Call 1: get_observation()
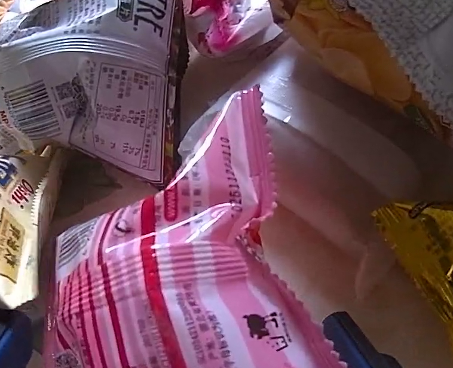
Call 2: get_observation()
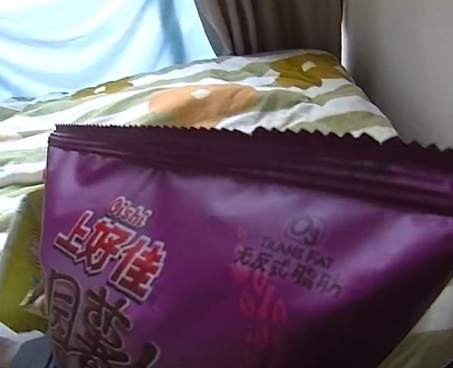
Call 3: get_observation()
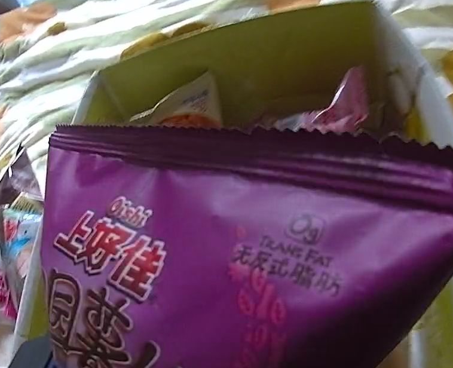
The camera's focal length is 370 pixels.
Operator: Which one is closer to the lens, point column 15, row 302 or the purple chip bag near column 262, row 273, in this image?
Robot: the purple chip bag near column 262, row 273
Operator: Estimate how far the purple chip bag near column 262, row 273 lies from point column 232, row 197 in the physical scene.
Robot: 16mm
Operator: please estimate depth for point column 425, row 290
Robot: 53mm
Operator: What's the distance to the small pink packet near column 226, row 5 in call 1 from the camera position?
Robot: 174mm
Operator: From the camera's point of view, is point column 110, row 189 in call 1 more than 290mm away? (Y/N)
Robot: N
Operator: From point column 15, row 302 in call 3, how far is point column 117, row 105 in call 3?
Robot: 221mm
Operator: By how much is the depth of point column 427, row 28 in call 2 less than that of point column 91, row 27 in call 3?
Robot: 198mm
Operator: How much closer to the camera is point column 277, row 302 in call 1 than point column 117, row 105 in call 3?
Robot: 240mm
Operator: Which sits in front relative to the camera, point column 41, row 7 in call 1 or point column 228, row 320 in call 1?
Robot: point column 228, row 320 in call 1
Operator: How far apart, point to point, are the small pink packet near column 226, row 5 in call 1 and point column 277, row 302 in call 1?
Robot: 152mm
